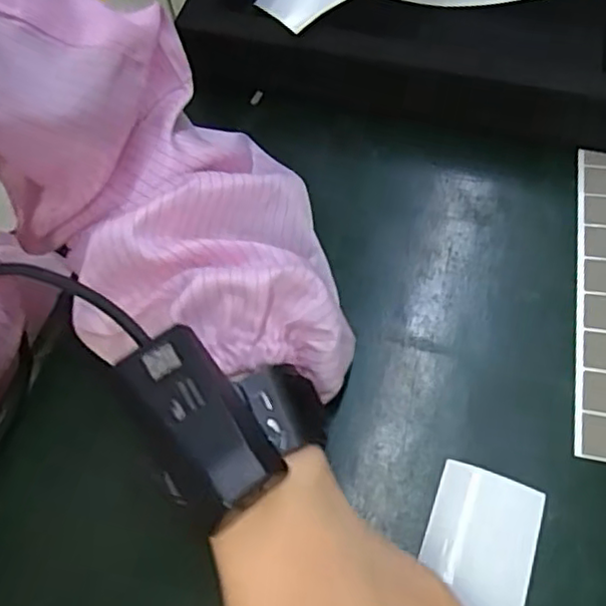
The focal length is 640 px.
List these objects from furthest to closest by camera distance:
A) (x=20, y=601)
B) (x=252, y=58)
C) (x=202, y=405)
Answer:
(x=252, y=58), (x=20, y=601), (x=202, y=405)

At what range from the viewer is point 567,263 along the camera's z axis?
0.351 metres

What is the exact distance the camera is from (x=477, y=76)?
13.84 inches

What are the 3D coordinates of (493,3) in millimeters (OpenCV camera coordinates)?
(134, -211, 411)

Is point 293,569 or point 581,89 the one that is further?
point 581,89

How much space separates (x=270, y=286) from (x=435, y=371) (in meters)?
0.112

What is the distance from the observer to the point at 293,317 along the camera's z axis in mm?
292

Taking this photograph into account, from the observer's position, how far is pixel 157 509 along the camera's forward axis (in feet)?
1.084

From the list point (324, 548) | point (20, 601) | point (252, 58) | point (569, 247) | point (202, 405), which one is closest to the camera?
point (202, 405)

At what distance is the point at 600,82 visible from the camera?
0.335 m

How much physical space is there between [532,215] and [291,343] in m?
0.171

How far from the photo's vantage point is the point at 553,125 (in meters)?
0.363

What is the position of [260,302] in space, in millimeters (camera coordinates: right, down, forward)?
(-17, -2, 279)

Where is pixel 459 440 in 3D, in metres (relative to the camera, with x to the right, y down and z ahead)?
(0.079, 0.066, 0.325)

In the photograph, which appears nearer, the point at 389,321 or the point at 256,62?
the point at 389,321

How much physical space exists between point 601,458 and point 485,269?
0.112 metres

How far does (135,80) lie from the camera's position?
0.894ft

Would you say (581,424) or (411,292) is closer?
(581,424)

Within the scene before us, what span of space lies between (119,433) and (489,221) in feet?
0.759

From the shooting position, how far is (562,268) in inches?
13.79

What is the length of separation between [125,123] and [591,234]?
26.2 centimetres

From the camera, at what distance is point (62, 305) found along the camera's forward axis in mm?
367

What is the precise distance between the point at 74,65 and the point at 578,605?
1.020ft
